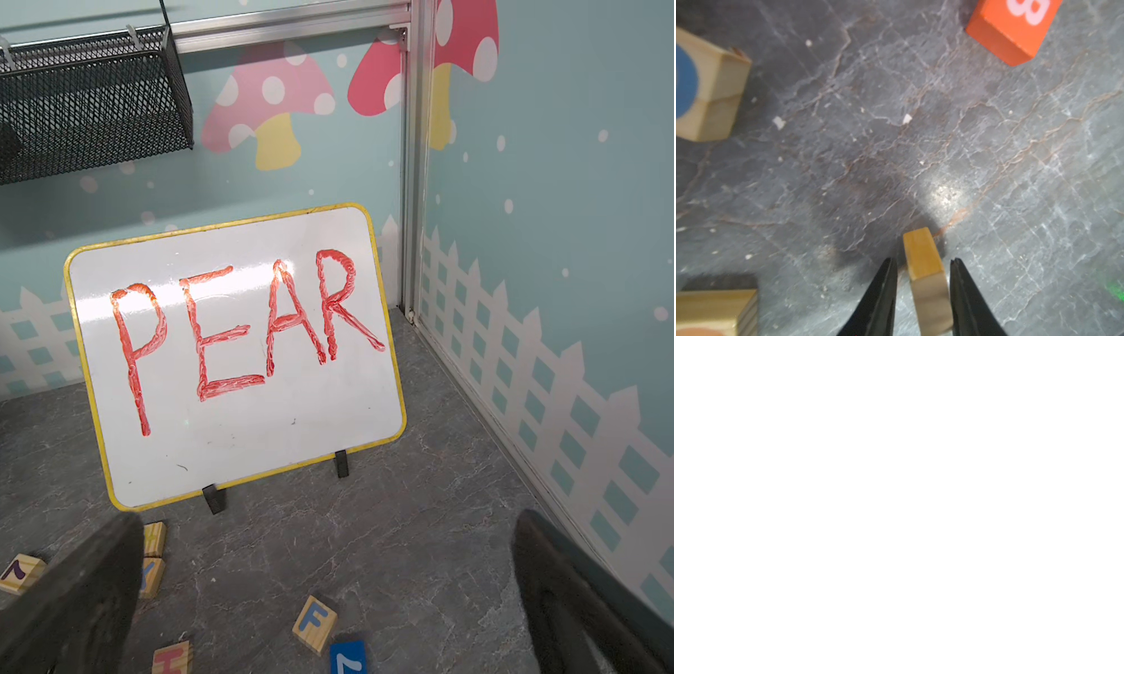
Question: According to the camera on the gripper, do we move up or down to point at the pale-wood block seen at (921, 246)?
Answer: up

